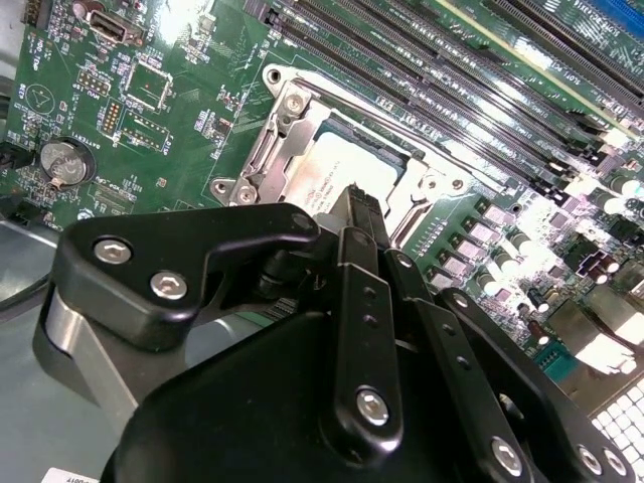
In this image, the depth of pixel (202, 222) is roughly 4 in.
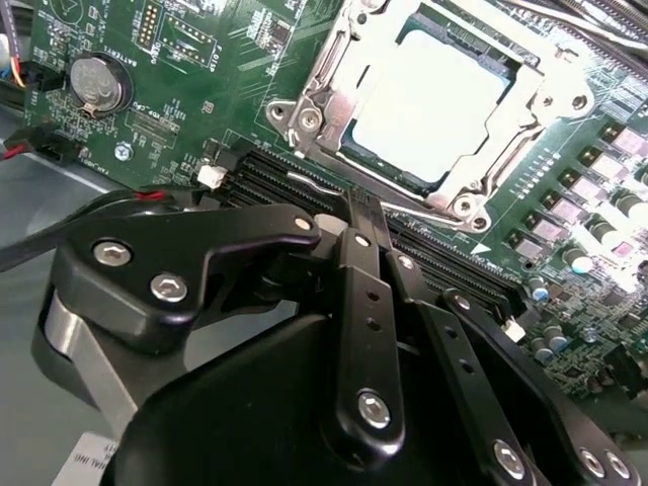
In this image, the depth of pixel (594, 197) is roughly 6 in.
